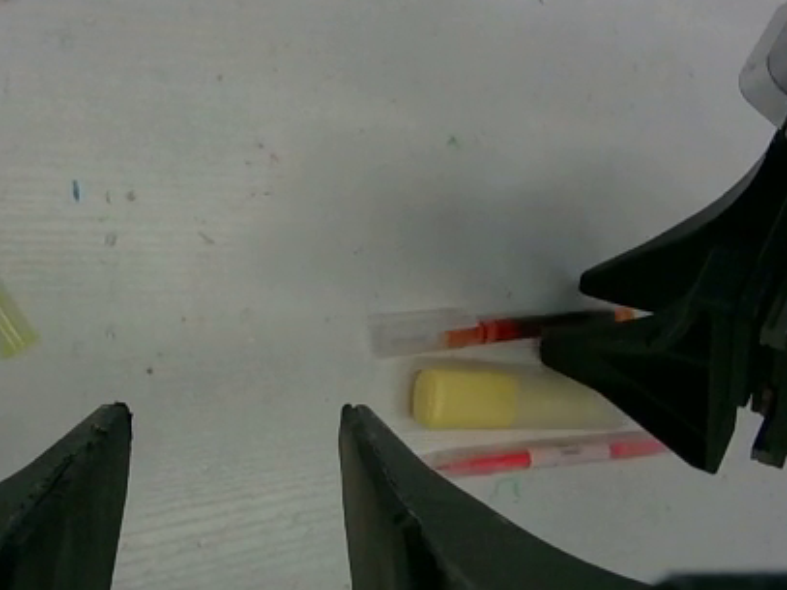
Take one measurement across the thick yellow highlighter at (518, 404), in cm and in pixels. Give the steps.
True span ≈ 2.5 cm
Opposite edges: (518, 366), (518, 428)
Span in pixels = 428 - 366 = 62 px
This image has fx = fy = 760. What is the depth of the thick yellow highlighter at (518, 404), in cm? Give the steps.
Depth = focal length * true span / span in pixels = 760 * 2.5 / 62 = 30.6 cm
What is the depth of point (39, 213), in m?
0.239
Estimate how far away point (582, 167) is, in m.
0.351
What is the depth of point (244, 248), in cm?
27.1
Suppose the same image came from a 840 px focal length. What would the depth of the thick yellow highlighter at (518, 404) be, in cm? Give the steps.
Depth = focal length * true span / span in pixels = 840 * 2.5 / 62 = 33.9 cm
